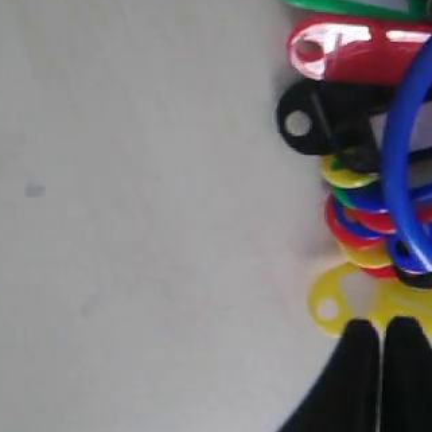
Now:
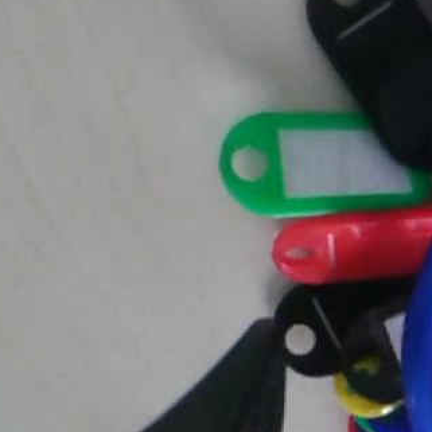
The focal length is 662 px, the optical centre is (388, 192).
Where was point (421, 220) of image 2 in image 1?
[411, 34]
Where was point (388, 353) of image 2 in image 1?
[370, 142]
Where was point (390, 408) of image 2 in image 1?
[367, 181]
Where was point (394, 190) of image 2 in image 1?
[395, 7]
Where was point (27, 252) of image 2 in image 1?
[89, 4]
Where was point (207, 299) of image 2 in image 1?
[228, 77]
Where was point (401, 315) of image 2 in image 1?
[384, 114]
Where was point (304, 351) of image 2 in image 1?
[300, 133]
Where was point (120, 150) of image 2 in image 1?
out of view
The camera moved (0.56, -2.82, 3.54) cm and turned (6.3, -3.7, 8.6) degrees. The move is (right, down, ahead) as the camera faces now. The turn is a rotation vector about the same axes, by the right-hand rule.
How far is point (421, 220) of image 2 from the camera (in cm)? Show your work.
In image 1: (411, 34)
Lens distortion: small
With the camera's turn undone = (411, 34) rotated by (-6.3, 3.7, -8.6) degrees = (435, 104)
Disparity in y = 104 − 220 = -116 px
Pixels from centre = 104 − 192 = -88 px
Depth = (focal length × move down − pixels from centre × move ahead) ÷ disparity = (662 × (-2.82) − (-88) × 3.54) ÷ (-116) = (-1866.84 − (-311.52)) ÷ (-116) = -1555.32 ÷ (-116) = 13.4 cm
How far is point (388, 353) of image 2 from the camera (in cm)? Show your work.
In image 1: (370, 142)
Lens distortion: small
With the camera's turn undone = (370, 142) rotated by (-6.3, 3.7, -8.6) degrees = (411, 215)
Disparity in y = 215 − 353 = -138 px
Pixels from centre = 215 − 192 = 23 px
Depth = (focal length × move down − pixels from centre × move ahead) ÷ disparity = (662 × (-2.82) − 23 × 3.54) ÷ (-138) = (-1866.84 − 81.42) ÷ (-138) = -1948.26 ÷ (-138) = 14.1 cm
